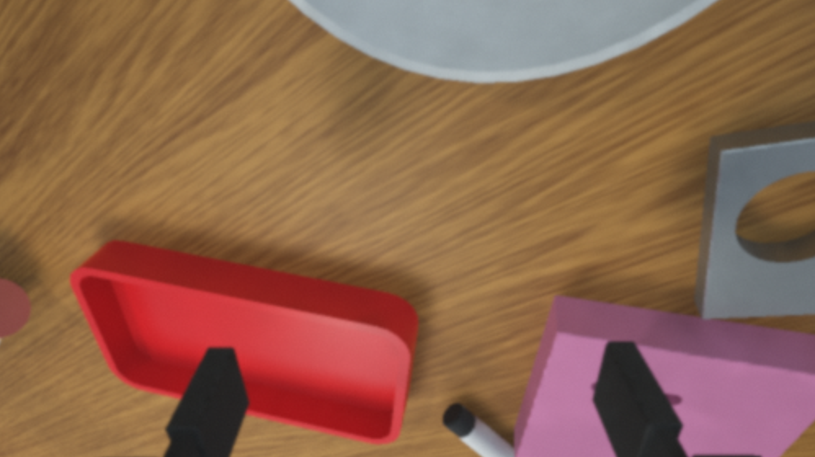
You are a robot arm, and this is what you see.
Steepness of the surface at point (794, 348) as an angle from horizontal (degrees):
90°
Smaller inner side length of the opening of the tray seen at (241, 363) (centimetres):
7.9 cm
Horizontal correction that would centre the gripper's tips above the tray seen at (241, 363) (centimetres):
11.2 cm
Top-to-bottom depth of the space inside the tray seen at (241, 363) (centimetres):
1.7 cm
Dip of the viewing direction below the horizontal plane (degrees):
54°
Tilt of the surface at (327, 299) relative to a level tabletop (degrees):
90°
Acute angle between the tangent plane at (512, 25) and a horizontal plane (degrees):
79°
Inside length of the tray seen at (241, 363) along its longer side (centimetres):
15.1 cm
